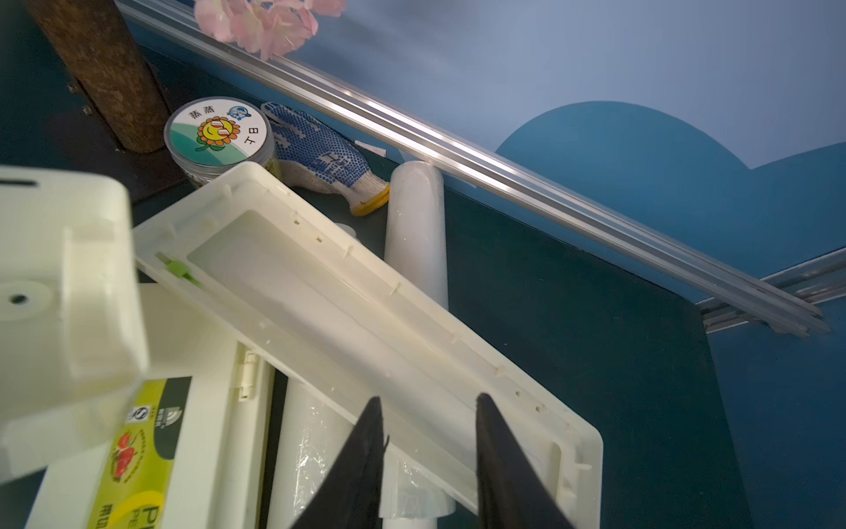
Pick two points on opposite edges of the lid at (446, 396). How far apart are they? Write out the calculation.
Physical size ≈ 36.3 cm
Edge pixels: (178, 202), (599, 508)
Size in pixels = √((599 - 178)² + (508 - 202)²) = 520 px
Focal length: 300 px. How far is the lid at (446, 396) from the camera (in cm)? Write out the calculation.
Depth = focal length · physical size / size in pixels = 300 · 36.3 / 520 = 20.9 cm
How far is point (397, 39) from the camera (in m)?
0.323
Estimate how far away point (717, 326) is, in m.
0.419
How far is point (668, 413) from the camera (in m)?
0.367
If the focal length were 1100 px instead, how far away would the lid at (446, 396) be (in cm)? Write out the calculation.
Depth = focal length · physical size / size in pixels = 1100 · 36.3 / 520 = 76.8 cm
